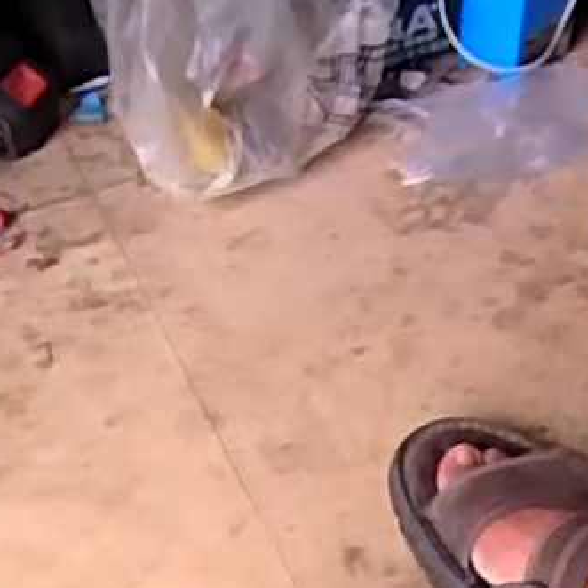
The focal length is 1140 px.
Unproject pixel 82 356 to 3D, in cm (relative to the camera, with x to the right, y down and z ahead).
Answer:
(-14.7, 4.3, 83.7)

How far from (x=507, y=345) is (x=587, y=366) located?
0.061 meters

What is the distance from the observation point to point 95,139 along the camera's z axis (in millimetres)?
1021

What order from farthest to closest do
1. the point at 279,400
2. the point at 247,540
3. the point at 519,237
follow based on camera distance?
the point at 519,237 > the point at 279,400 > the point at 247,540

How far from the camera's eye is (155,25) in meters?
0.841

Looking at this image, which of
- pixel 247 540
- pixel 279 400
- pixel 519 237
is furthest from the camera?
pixel 519 237

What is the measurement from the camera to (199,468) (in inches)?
30.15

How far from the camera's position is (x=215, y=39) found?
2.914 feet

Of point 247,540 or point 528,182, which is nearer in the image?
point 247,540

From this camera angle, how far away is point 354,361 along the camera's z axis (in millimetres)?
831

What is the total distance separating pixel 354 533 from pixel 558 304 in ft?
0.808

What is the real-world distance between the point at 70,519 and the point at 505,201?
42.9 cm

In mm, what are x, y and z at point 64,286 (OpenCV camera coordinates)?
(-169, -6, 886)

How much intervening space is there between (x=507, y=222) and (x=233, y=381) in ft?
0.887

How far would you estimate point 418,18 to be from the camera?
3.446 feet

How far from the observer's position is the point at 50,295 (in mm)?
880

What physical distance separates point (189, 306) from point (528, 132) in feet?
1.080

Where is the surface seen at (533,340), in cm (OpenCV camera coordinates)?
(17.7, 3.4, 82.8)

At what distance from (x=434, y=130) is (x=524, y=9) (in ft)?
0.472

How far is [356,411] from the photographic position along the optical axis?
795 mm

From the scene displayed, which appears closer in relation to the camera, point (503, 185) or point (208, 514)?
point (208, 514)

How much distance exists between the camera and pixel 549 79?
3.374ft

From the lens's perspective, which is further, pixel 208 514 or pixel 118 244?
pixel 118 244
